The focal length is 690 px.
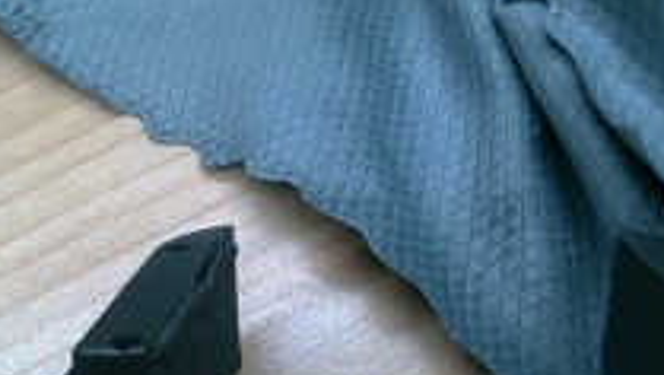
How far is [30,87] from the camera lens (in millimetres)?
141

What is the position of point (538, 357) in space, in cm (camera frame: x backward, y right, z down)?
(-9.2, 2.8, 2.3)

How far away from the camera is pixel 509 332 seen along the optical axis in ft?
0.319

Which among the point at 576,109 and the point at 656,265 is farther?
the point at 576,109

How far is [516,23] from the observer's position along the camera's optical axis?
11.9 cm

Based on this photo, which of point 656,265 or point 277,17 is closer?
point 656,265

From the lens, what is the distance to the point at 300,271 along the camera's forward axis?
11.6cm

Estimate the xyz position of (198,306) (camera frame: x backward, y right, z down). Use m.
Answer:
(-0.077, -0.015, 0.013)

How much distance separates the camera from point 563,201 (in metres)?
0.103

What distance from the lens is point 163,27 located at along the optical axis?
149mm

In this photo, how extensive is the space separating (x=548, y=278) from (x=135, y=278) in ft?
0.183

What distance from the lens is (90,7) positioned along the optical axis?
15.1 centimetres

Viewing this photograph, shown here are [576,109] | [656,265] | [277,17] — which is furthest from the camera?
[277,17]

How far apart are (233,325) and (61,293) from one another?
33 millimetres

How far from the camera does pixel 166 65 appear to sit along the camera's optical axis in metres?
0.142

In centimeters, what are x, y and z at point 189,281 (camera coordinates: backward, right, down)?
(-7.9, -1.6, 1.1)

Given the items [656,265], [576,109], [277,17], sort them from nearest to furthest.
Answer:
[656,265], [576,109], [277,17]

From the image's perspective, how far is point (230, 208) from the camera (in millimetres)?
124

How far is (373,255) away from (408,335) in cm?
1.6

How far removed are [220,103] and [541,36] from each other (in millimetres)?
61

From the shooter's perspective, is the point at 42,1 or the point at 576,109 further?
the point at 42,1

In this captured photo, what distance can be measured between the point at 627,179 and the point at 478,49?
0.034 m

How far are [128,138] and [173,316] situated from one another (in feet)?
0.227
